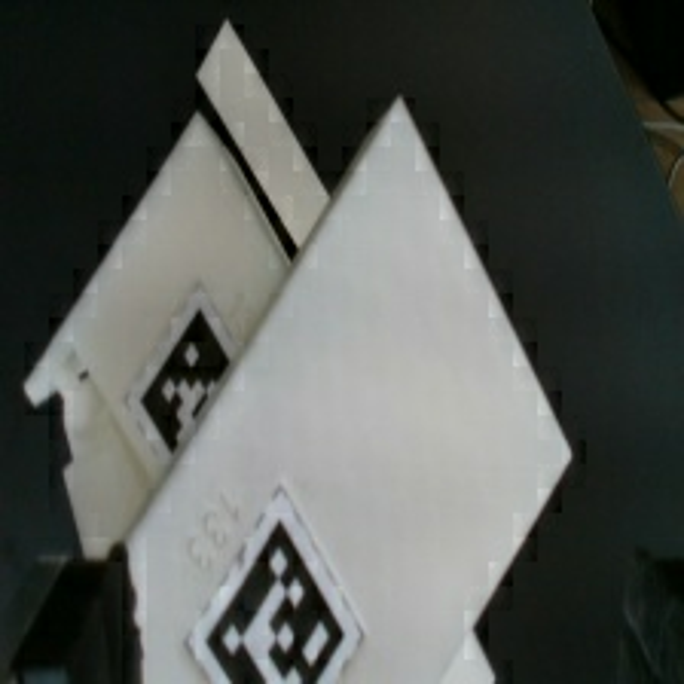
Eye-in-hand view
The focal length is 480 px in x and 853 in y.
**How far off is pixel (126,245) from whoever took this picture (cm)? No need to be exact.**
12

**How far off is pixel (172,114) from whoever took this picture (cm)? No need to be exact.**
25

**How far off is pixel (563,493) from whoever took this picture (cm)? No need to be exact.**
29

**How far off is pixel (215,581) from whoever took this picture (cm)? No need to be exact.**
10

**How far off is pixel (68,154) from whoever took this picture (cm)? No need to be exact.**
24

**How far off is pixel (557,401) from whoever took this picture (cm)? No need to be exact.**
28

